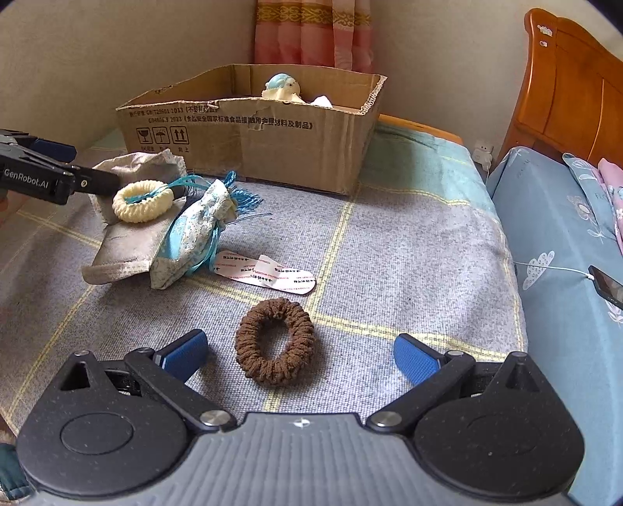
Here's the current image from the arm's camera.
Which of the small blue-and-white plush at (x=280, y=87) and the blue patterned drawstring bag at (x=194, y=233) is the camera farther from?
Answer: The small blue-and-white plush.
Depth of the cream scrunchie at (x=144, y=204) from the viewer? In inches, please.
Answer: 6.4 inches.
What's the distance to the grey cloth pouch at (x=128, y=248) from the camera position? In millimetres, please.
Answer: 152 millimetres.
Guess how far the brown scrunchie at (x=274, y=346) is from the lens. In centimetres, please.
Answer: 15.0 centimetres.
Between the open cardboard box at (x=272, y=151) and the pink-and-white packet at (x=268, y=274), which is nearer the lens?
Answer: The pink-and-white packet.
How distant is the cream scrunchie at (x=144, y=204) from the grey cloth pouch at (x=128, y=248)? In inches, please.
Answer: 1.2 inches.
